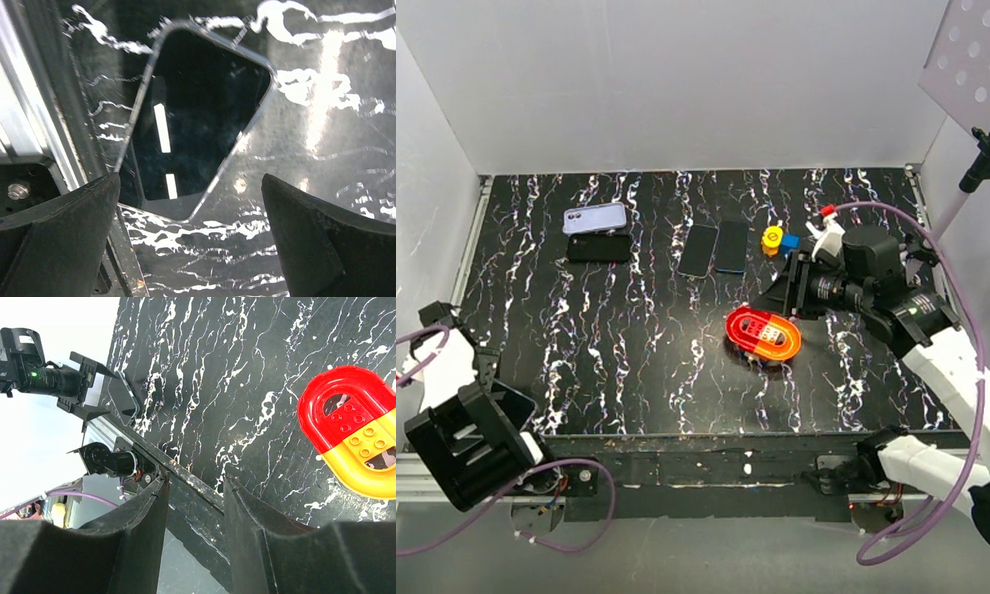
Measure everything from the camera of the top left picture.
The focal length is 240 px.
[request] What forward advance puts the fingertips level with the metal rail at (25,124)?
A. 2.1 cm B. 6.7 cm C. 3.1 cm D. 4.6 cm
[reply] D. 4.6 cm
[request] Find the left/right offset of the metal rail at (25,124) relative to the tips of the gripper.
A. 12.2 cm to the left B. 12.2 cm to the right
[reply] A. 12.2 cm to the left
